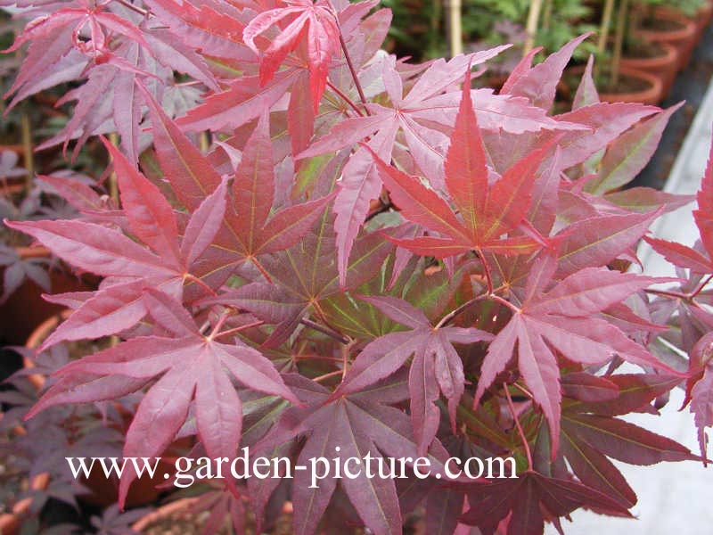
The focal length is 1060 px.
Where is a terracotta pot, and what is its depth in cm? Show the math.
Location: (636, 95)
Edges: (599, 94), (662, 86)
Size in the image = √((662 - 599)² + (94 - 86)²) = 64 px
Actual size ≈ 12.6 cm
Depth = focal length · actual size / size in the image = 1060 · 12.6 / 64 = 208.7 cm
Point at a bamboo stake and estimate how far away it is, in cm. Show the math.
Location: (113, 174)
Edges: (113, 132), (117, 205)
Size in the image = √((117 - 113)² + (205 - 132)²) = 73 px
Actual size ≈ 8.3 cm
Depth = focal length · actual size / size in the image = 1060 · 8.3 / 73 = 120.5 cm
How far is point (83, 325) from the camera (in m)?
0.622
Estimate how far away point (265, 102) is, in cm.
67.7
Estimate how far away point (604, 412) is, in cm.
70.2
